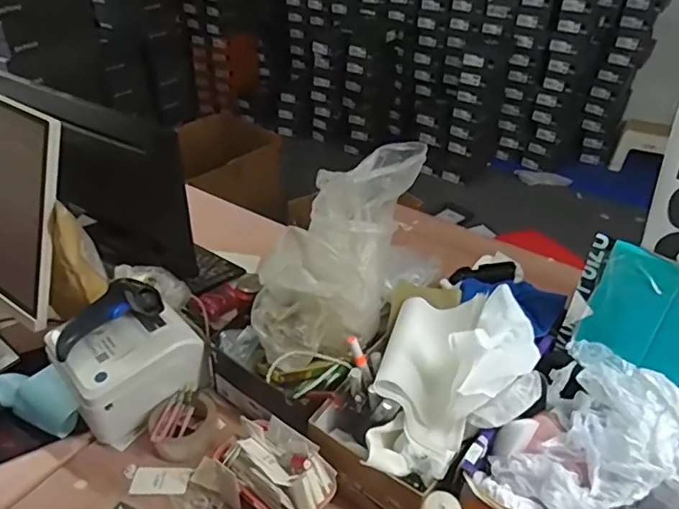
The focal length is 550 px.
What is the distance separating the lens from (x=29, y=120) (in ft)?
3.997

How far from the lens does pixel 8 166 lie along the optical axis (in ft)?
4.167

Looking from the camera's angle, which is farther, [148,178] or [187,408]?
[148,178]

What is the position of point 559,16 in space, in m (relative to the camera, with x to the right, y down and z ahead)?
(1.027, -1.107, 2.547)

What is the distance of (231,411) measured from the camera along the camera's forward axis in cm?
86.7

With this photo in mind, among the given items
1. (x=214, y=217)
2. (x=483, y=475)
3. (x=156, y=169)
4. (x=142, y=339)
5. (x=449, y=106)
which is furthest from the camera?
(x=449, y=106)

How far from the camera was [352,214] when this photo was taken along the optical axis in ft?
2.695

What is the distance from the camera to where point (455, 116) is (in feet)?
8.969

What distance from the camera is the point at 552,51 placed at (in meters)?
2.611

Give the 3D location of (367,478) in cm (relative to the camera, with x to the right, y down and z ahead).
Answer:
(3.7, 30.1, 73.6)

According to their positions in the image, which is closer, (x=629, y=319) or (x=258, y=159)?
(x=629, y=319)

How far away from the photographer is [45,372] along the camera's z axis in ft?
2.723

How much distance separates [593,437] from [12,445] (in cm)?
80.8

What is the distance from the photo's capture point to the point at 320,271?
80.9 cm

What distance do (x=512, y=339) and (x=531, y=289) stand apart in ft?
0.632

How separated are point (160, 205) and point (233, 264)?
0.196 metres

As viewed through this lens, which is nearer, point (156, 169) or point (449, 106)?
point (156, 169)

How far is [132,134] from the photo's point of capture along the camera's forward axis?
970 millimetres

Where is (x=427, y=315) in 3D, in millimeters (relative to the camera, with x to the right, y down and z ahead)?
(142, 98, 884)

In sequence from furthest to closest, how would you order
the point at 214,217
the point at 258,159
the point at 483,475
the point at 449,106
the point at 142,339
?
the point at 449,106
the point at 258,159
the point at 214,217
the point at 142,339
the point at 483,475

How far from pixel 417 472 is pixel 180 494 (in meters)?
0.333

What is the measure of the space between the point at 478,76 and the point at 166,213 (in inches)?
76.49

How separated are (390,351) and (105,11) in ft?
6.744
